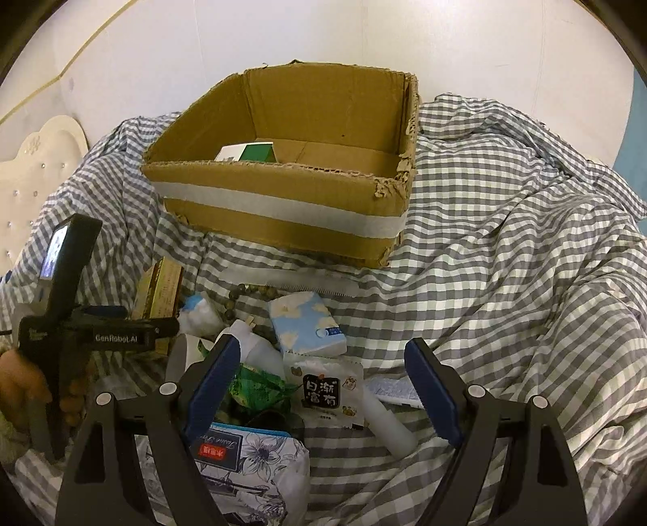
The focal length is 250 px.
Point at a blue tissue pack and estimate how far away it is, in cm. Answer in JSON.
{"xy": [307, 327], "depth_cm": 20.3}
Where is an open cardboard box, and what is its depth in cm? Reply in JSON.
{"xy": [283, 169], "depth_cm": 16.6}
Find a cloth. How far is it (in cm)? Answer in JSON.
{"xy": [504, 262], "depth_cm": 23.2}
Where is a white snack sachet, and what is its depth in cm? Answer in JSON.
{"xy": [328, 390], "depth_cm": 16.8}
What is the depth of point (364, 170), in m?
0.324
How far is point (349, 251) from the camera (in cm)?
23.4
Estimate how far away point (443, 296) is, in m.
0.226
